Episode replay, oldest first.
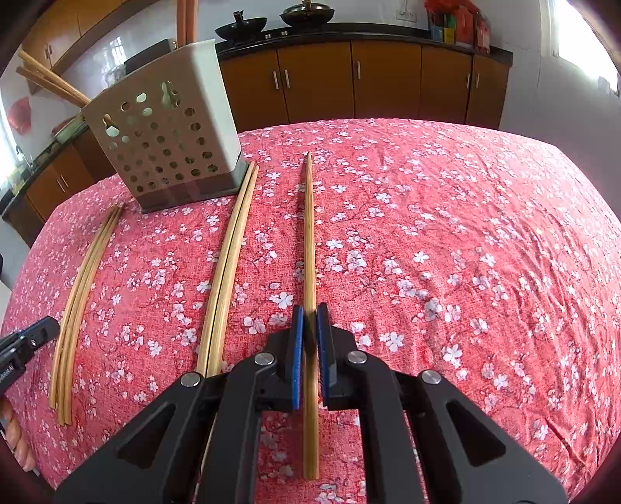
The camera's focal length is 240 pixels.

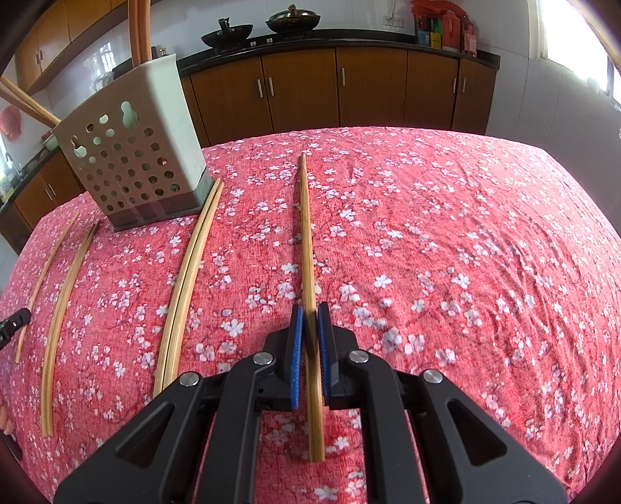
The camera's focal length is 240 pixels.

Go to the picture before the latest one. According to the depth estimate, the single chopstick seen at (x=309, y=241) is 16.0 cm from the camera.
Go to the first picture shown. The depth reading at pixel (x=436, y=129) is 27.6 cm.
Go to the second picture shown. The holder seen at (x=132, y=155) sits 14.5 cm from the camera.
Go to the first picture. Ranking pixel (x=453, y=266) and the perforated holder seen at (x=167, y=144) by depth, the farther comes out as the perforated holder seen at (x=167, y=144).
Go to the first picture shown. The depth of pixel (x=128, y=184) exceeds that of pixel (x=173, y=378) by 7.8 cm.
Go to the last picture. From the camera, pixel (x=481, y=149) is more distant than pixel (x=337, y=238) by 9.6 cm.
